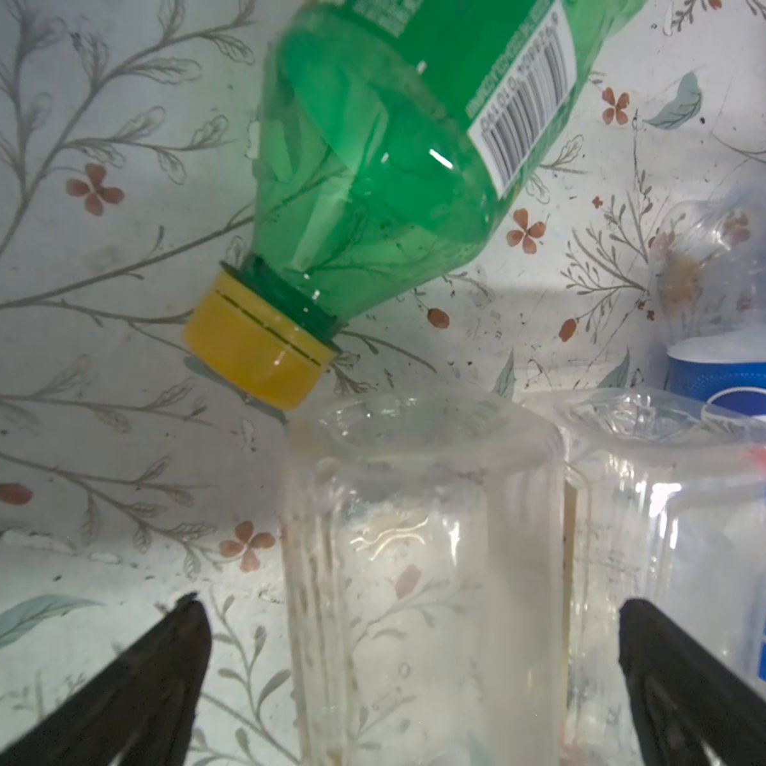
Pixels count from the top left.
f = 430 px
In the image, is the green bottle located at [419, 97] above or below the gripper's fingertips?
The green bottle located at [419, 97] appears above the gripper's fingertips in the image.
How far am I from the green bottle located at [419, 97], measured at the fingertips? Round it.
Something like 10 cm.
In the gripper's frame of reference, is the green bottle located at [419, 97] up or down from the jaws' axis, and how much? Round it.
It's 10 cm up.
